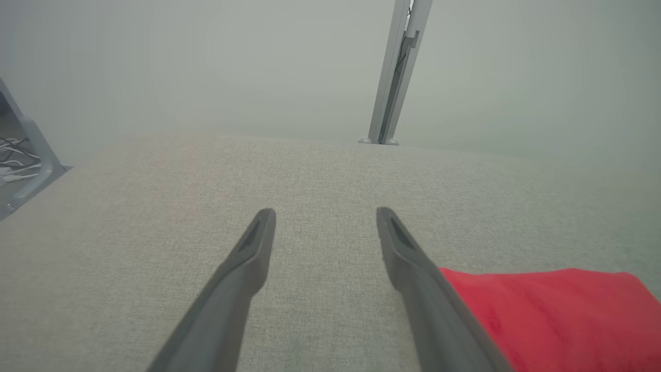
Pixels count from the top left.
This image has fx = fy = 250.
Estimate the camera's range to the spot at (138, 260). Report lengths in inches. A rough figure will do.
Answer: 8
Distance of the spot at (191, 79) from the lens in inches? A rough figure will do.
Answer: 24
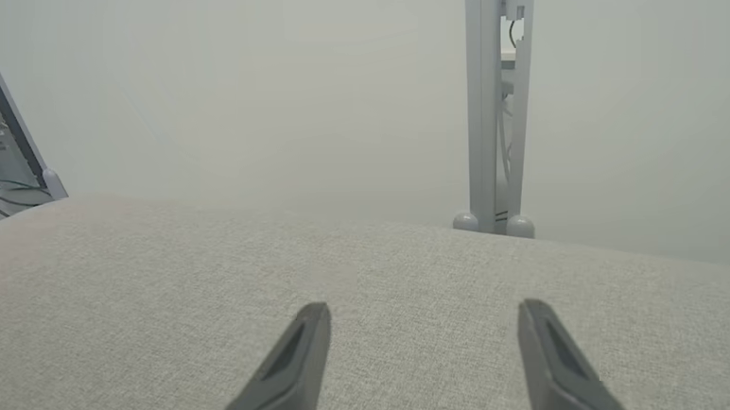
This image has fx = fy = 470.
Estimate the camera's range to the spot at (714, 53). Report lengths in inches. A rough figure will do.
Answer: 18
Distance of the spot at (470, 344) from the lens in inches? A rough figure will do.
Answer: 10
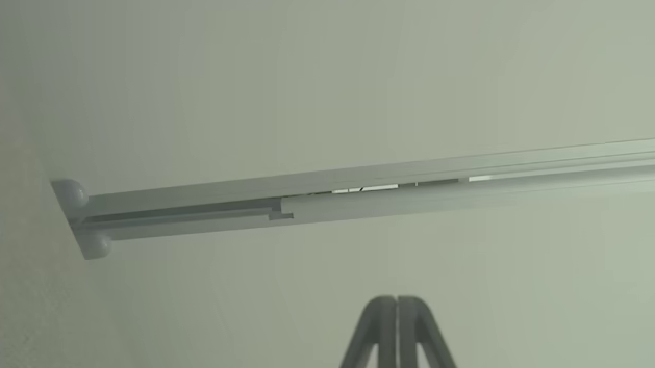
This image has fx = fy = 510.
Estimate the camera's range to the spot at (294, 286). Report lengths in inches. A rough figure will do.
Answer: 31
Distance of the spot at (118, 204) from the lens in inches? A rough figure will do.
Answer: 30
